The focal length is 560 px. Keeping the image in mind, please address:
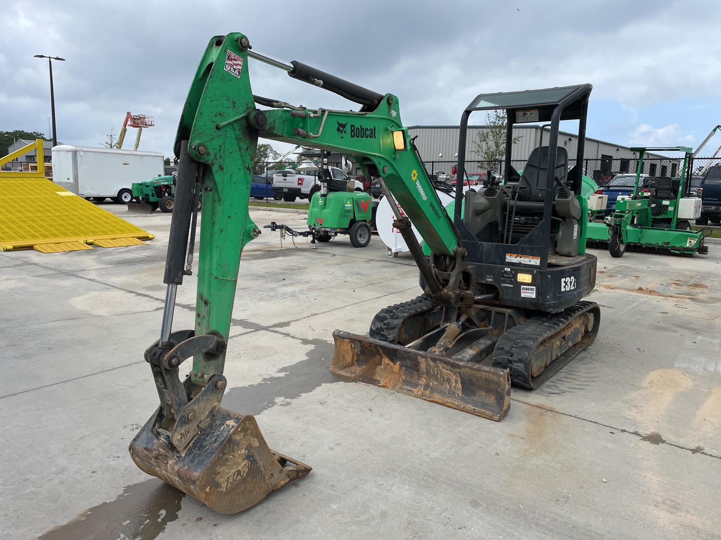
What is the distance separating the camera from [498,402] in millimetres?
4289

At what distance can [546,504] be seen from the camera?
3.19 metres

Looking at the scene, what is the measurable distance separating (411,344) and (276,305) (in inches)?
112

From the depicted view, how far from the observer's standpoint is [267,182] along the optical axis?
30.7 m

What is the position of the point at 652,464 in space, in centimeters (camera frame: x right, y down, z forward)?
(191, 127, 365)

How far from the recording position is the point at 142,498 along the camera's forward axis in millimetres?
3238

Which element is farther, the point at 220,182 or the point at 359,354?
the point at 359,354

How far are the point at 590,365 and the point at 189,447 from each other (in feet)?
13.6

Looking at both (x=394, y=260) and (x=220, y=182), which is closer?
(x=220, y=182)

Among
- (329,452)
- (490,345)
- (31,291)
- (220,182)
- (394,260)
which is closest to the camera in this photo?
(220,182)

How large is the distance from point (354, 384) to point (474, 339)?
6.35 ft

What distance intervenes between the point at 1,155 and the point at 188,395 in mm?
81588

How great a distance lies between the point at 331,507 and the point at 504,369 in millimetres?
1848

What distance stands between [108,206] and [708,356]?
84.6ft

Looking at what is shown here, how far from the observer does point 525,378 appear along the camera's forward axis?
4.65 m

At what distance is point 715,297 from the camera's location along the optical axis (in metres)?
8.76

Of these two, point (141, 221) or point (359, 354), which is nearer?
point (359, 354)

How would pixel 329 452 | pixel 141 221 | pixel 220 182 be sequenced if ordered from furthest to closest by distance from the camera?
1. pixel 141 221
2. pixel 329 452
3. pixel 220 182

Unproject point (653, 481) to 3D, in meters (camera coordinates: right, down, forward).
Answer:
(1.81, 1.31, 3.45)

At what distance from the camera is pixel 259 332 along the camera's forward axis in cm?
647

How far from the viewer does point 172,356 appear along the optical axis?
9.14 ft

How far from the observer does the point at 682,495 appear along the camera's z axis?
3309 mm

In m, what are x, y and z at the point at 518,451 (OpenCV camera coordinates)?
(1.07, 1.24, 3.79)
